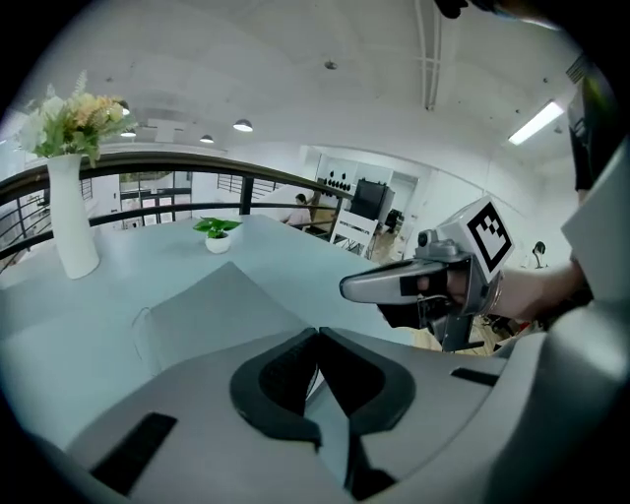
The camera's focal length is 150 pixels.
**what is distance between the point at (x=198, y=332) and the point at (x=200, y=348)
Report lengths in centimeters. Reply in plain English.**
Taking depth into account, the point at (x=198, y=332) and the point at (x=200, y=348) are 2.5 cm apart.

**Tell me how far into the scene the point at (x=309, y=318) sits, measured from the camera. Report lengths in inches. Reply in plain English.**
The point at (x=309, y=318) is at a depth of 9.4 in.

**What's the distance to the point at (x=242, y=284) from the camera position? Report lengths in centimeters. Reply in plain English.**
The point at (x=242, y=284) appears at a camera distance of 26.2 cm.

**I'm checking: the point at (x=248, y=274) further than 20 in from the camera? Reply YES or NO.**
NO

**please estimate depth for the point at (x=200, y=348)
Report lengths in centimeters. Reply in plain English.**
Measured from the camera, the point at (x=200, y=348) is 13.0 cm away.

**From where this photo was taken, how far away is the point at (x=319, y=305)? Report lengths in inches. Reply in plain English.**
In this image, the depth of the point at (x=319, y=305) is roughly 10.8 in.

